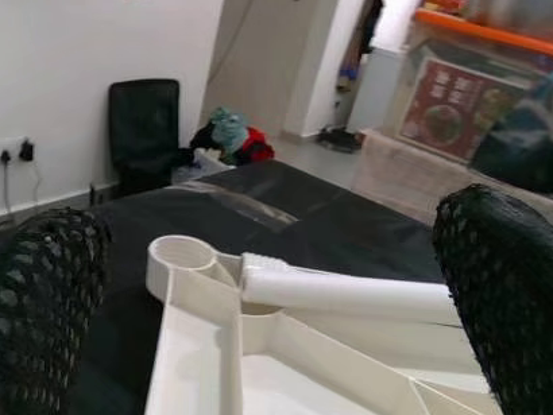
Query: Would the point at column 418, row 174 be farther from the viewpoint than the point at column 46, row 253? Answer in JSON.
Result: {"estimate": true}
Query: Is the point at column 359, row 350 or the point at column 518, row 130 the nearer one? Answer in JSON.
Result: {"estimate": "point at column 359, row 350"}
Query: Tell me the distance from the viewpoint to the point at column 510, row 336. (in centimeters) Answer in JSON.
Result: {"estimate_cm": 8.0}
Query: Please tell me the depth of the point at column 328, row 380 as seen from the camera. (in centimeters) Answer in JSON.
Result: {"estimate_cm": 36.7}
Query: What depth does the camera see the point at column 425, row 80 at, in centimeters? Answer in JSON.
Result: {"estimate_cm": 117.8}
